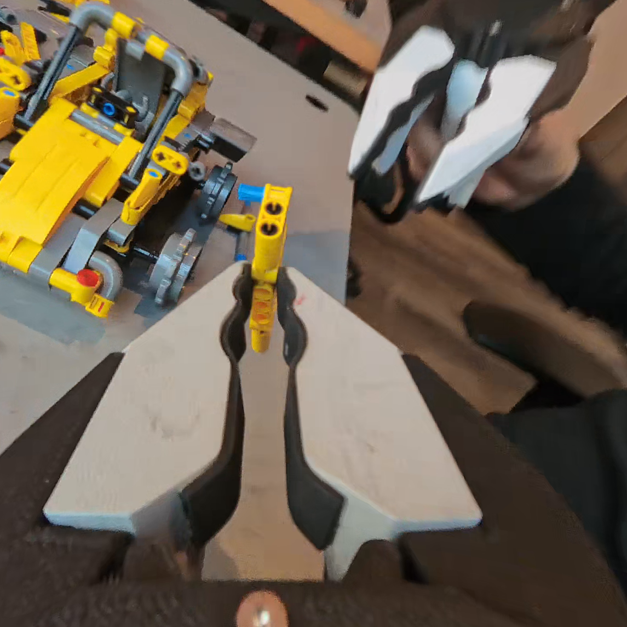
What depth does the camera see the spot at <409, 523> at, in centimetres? 6.6 cm.
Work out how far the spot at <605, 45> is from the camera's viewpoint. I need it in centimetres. The camera is 465.3 cm from the spot at <605, 45>.
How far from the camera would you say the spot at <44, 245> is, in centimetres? Estimated at 15.8 cm.
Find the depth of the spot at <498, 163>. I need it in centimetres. The camera is 29.6 cm from the spot at <498, 163>.
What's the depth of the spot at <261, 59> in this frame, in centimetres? 55.9 cm, roughly.
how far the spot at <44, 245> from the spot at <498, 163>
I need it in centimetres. I get 26.7 cm.
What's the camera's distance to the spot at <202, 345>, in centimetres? It's about 9.5 cm away.
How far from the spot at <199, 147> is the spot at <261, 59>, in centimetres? About 40.6 cm, straight-line.
